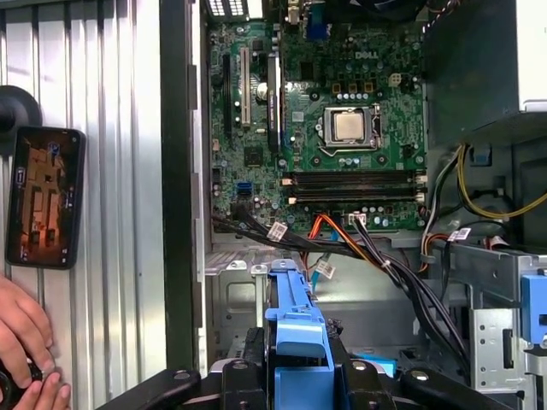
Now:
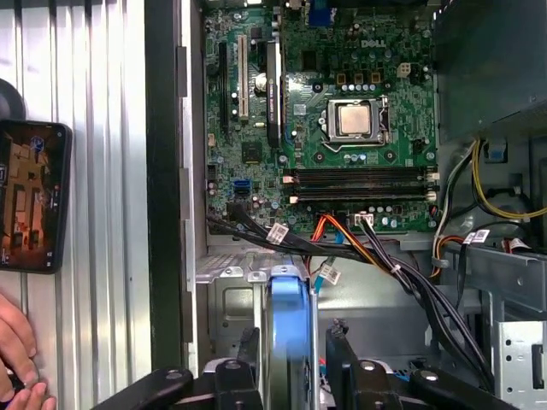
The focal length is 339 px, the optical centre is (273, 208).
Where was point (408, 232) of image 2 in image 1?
[399, 231]
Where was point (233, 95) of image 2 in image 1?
[236, 103]
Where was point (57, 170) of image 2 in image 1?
[72, 173]
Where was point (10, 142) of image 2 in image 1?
[29, 146]
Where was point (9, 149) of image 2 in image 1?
[28, 154]
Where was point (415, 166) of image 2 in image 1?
[405, 170]
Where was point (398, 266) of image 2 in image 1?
[388, 262]
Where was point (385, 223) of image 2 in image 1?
[377, 222]
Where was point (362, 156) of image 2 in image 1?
[356, 160]
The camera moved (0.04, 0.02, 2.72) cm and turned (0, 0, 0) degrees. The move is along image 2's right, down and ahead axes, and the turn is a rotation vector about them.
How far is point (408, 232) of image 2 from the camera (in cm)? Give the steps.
Same point in image 1: (399, 231)
Lens distortion: small
Without the rotation = (399, 231) rotated by (0, 0, 0) degrees = (399, 231)
Shift in x = 399 - 408 = -9 px, too small to triangulate
Depth by eye: about 36.5 cm
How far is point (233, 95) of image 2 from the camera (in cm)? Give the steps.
Same point in image 1: (236, 103)
Lens distortion: small
Without the rotation = (236, 103) rotated by (0, 0, 0) degrees = (236, 103)
Shift in y = 103 - 95 = 8 px, too small to triangulate
Depth by eye: about 35.4 cm
